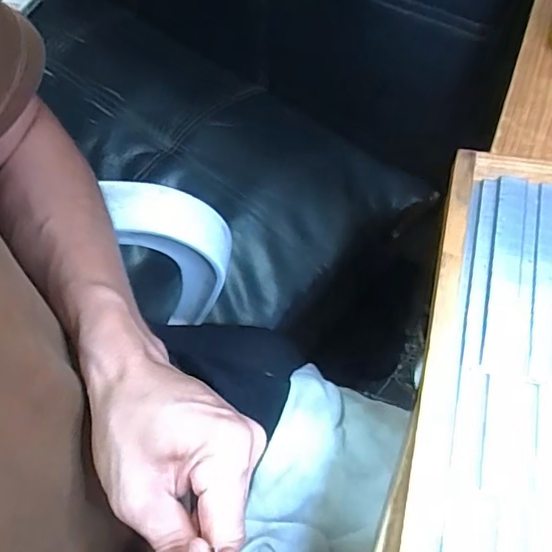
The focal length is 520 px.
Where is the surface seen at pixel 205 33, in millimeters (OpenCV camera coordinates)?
(-127, -438, 962)

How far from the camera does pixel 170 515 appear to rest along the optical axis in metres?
0.255

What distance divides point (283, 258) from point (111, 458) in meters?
0.521

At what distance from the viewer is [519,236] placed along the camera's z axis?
0.310m

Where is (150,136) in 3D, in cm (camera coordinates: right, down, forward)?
(-20.6, -22.8, 86.9)

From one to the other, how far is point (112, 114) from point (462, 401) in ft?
2.685

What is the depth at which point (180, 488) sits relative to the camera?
25.7 cm

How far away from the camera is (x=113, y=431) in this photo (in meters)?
0.258

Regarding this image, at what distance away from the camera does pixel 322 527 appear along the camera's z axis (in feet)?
1.383

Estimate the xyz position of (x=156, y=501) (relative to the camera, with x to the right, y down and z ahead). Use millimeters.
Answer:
(-59, 112, 252)

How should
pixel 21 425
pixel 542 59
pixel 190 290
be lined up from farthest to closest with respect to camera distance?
pixel 190 290 > pixel 542 59 > pixel 21 425

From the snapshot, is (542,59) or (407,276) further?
(407,276)

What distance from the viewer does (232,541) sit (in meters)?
0.241

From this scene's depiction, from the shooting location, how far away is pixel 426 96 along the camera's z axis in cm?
79.1

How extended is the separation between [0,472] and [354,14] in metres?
0.724

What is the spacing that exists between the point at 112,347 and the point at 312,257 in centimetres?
49.5

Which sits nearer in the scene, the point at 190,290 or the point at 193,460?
the point at 193,460

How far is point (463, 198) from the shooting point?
1.032ft

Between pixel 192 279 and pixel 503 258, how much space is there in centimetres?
34.6

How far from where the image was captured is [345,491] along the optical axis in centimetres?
42.4

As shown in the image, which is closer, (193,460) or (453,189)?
(193,460)

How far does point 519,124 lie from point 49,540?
1.293 feet

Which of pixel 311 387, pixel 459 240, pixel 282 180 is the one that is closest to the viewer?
pixel 459 240
